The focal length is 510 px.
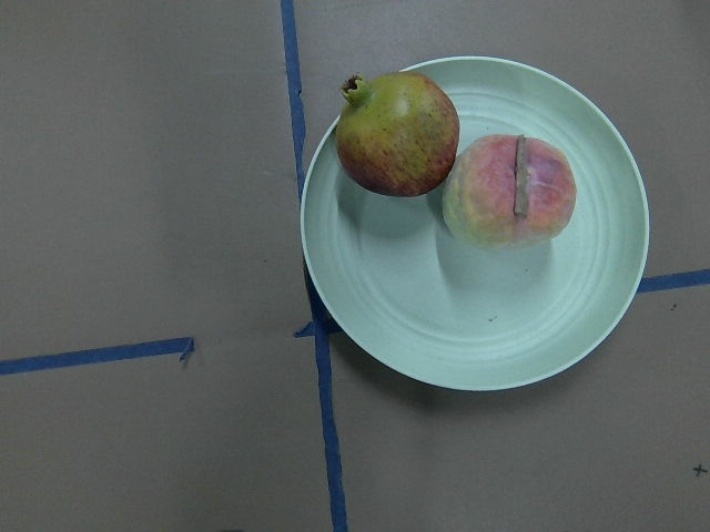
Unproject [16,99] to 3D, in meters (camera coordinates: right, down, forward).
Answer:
(-0.269, -0.131, 0.404)

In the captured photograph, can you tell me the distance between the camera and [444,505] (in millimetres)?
336

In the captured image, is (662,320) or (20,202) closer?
(662,320)

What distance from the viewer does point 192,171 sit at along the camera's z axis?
385 mm

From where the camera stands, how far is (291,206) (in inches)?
14.81

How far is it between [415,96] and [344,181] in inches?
3.31

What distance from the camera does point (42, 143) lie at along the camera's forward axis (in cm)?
39.6

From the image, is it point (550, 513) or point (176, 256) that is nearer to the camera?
point (550, 513)

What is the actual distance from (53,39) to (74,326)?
233 mm

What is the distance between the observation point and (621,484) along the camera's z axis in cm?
33.3

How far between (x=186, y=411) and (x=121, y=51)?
28.4 centimetres

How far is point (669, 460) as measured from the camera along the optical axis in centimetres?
33.4

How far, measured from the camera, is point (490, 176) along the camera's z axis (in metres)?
0.295

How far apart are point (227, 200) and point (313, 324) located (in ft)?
0.369

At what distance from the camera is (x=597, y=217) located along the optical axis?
350mm

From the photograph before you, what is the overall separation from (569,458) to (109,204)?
37.2cm

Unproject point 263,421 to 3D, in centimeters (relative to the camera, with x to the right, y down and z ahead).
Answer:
(-6.4, 10.8, 35.2)

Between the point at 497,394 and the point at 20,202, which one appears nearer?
the point at 497,394

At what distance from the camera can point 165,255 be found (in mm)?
375

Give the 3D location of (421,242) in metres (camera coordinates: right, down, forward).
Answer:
(0.045, -0.016, 0.359)

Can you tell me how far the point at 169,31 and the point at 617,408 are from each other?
17.02 inches
